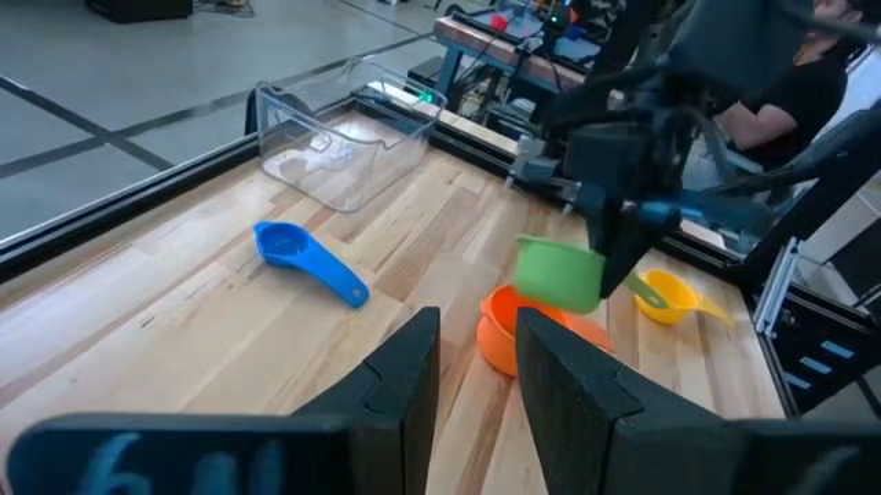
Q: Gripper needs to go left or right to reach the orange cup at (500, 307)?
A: I'm going with right.
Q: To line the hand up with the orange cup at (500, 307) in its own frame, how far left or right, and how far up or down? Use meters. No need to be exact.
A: It's 0.04m to the right and 0.15m down in the gripper's frame.
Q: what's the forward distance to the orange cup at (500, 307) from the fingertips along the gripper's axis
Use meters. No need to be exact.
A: Around 0.30m to go.
